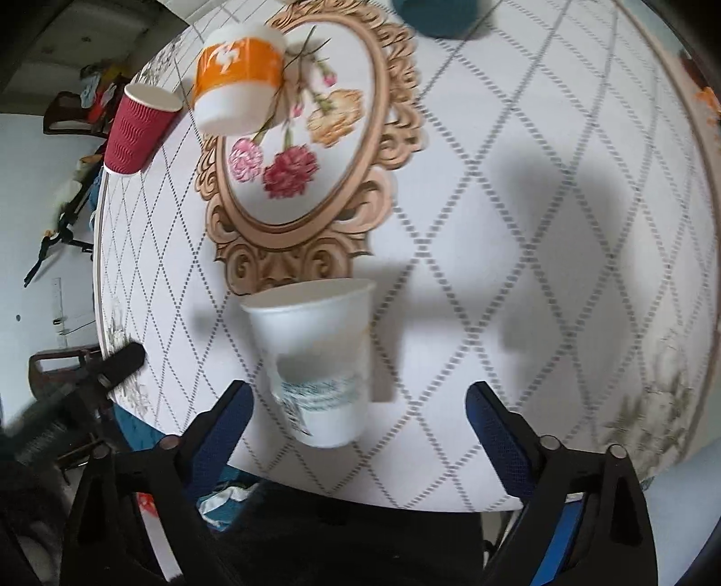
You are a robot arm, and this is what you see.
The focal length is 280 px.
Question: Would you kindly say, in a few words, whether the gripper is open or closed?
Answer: The gripper is open.

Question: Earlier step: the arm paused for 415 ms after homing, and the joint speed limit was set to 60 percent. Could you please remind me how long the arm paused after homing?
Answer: The arm paused for 415 ms after homing.

Question: How much further from the lens than the spot at pixel (448,136) is the spot at pixel (240,181)? Use a full sentence.
Answer: The distance from the camera to the spot at pixel (240,181) exceeds that to the spot at pixel (448,136) by 0.055 meters.

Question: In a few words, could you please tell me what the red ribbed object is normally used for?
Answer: Holding drinks

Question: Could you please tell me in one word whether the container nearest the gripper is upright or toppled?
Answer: Upright

Question: Tell me the distance from the viewpoint to the spot at (563,226). Use a full sentence.
Answer: Seen from the camera, the spot at (563,226) lies at a depth of 0.143 meters.

